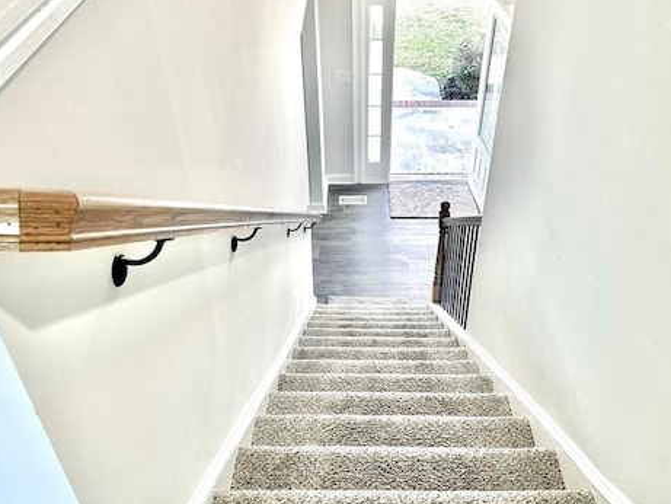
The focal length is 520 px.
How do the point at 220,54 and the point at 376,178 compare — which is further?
the point at 376,178

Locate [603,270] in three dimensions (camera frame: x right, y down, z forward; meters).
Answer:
(0.65, 0.04, 1.23)

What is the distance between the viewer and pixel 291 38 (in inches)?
121

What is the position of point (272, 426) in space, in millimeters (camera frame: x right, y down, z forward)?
(-205, 579, 1805)

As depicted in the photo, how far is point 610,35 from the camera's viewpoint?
1.16m

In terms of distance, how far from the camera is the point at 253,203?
2.12m

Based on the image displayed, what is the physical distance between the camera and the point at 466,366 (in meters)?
2.59

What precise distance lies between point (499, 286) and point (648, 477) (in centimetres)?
127

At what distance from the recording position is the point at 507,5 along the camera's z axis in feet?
15.2

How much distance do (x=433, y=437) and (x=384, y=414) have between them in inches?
11.6

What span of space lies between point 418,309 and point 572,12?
315cm

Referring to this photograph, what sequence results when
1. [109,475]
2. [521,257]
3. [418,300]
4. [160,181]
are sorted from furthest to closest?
1. [418,300]
2. [521,257]
3. [160,181]
4. [109,475]

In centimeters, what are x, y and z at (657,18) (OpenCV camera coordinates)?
(63, -46, 96)

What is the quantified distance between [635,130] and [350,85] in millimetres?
4562

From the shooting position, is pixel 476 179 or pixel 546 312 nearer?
pixel 546 312

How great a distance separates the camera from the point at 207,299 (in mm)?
1421

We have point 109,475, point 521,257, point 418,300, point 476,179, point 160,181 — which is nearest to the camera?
point 109,475

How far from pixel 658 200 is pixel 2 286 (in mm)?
1075

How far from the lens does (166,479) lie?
1.11 m

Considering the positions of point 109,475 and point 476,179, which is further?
point 476,179

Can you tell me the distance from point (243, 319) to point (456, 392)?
39.7 inches

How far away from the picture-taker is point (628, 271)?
1108 millimetres

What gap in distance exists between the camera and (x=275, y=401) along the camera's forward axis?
2.08 m
